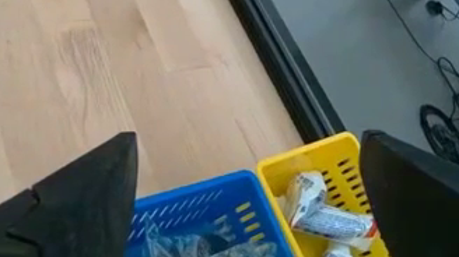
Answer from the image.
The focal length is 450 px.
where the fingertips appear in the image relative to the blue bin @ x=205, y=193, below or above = above
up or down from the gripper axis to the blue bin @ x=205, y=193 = down
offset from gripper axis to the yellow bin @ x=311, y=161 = right 3 in, down 5 in
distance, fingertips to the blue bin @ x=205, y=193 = 7 in
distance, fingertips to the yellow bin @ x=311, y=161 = 10 in
